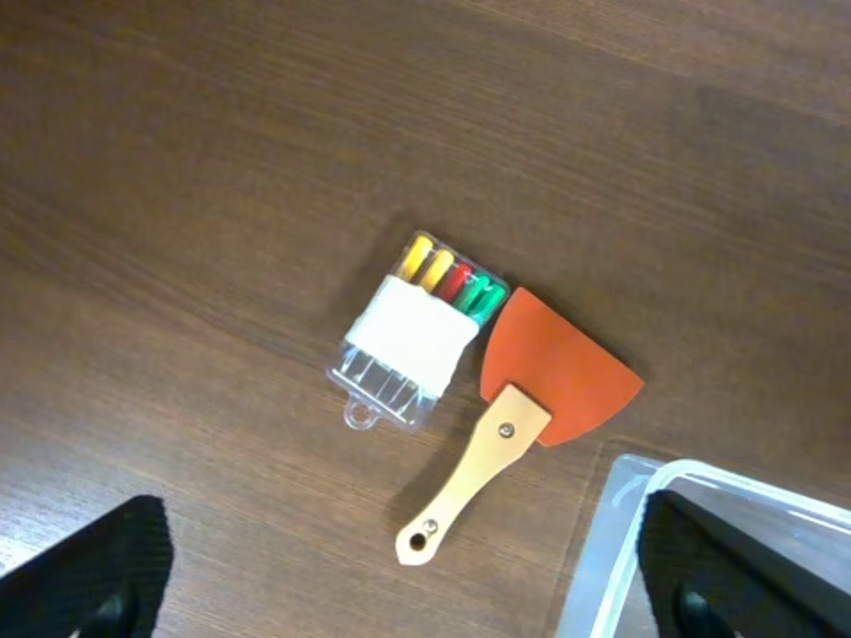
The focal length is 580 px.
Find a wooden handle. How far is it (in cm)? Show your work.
Location: (511, 422)
Edges: (400, 562), (531, 399)
Span in pixels = √((531 - 400)² + (562 - 399)²) = 209 px
Physical span ≈ 13.0 cm
Distance from the camera = focal length · physical span / span in pixels = 580 · 13.0 / 209 = 36.1 cm
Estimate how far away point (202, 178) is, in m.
0.400
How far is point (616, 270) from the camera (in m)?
0.378
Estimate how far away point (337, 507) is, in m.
0.376
